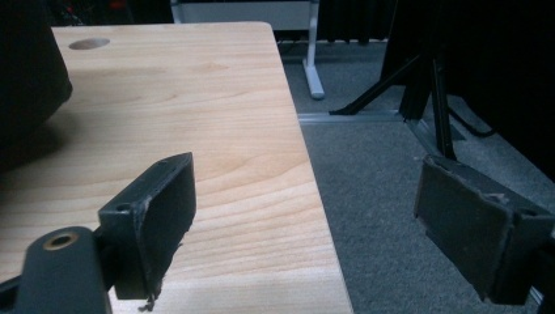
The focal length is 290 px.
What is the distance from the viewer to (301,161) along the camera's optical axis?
0.197 m

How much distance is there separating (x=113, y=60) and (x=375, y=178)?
36.32 inches

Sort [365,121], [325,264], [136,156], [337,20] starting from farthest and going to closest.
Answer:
[337,20]
[365,121]
[136,156]
[325,264]

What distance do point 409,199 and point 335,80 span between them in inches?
36.94

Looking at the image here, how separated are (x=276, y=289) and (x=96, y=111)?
220 millimetres

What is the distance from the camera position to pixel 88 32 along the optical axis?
1.394 feet

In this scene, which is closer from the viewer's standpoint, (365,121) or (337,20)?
(365,121)

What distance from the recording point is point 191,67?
0.320m

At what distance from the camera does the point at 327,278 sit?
132 millimetres

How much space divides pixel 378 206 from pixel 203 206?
88.0cm

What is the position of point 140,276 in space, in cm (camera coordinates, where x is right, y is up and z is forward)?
(-3.2, -2.8, 6.6)

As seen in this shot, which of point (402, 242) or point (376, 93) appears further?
point (376, 93)

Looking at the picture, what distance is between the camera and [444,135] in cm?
109.9

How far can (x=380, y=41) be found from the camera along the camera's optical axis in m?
2.148

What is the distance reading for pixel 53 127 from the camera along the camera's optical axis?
22.7cm

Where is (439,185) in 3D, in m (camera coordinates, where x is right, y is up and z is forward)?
(0.047, -0.008, 0.082)

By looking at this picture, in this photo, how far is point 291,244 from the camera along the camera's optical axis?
14.6cm

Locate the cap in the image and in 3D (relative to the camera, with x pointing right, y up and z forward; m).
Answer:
(25,84), at (-0.156, 0.045, 0.175)
